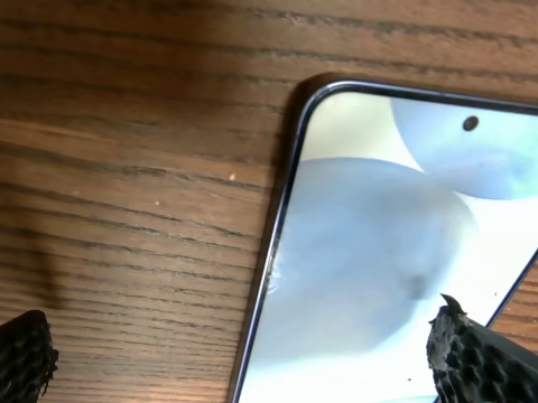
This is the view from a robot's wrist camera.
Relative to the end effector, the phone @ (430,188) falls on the right.
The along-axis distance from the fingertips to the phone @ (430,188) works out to 0.5 inches.
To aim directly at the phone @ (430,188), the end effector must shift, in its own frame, up.
